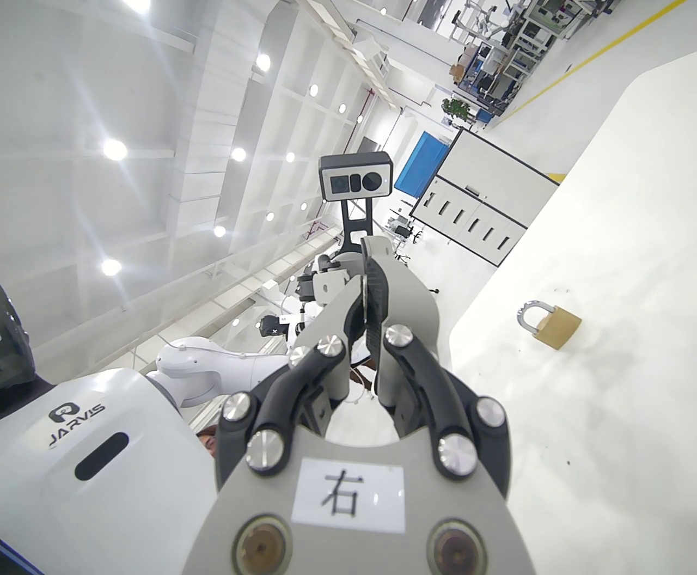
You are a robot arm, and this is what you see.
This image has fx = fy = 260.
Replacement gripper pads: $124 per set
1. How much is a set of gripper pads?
$124
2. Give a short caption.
A robot gripper beside a white table in a bright, spacious workshop.
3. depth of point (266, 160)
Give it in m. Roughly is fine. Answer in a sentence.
From the look of it, point (266, 160) is 4.1 meters from the camera.
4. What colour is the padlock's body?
Brass gold
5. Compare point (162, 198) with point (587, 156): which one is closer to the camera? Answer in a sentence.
Looking at point (162, 198) and point (587, 156), what sits nearer the lens is point (587, 156).
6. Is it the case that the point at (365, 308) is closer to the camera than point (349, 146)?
yes
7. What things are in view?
Gripper, padlock, white table, robot, cabinet, ceiling lights
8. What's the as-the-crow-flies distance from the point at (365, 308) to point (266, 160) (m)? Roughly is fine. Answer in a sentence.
Measured point to point, the point at (365, 308) and point (266, 160) are 4.6 meters apart.
